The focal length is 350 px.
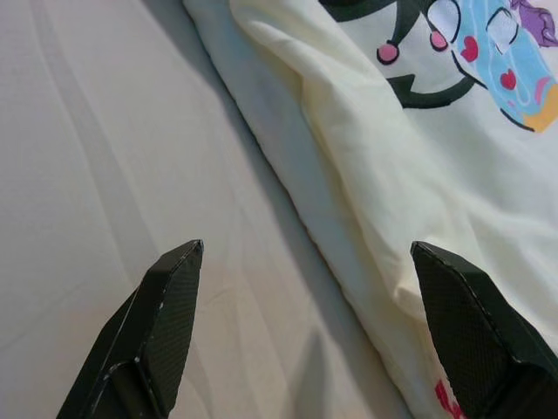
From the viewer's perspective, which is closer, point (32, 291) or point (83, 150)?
point (32, 291)

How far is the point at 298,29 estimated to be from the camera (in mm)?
142

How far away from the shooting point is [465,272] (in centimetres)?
8.3

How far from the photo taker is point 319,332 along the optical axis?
0.144 metres

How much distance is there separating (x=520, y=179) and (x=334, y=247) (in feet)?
0.328

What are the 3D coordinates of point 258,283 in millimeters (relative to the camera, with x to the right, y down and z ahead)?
(-8, 30, 140)

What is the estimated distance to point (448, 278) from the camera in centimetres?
8.6

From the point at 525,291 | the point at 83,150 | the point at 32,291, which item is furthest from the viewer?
the point at 525,291

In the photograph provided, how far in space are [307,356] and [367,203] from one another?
63mm

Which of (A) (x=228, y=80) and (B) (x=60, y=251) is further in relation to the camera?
(A) (x=228, y=80)

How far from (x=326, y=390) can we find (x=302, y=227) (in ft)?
0.212

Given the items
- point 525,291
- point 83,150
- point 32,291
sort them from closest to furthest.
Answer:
point 32,291 → point 83,150 → point 525,291

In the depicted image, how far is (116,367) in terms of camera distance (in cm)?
6.3

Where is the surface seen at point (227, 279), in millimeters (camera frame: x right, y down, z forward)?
(-20, 27, 135)

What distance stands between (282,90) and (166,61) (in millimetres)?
56

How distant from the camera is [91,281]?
0.116 meters

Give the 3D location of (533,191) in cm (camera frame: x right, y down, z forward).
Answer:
(11.8, -0.7, 16.6)

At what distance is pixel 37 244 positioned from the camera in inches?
4.46

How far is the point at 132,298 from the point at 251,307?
65mm

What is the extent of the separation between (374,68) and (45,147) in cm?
13.3

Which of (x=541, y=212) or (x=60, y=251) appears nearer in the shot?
(x=60, y=251)

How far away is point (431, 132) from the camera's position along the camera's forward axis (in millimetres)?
168

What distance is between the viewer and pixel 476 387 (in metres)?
0.074
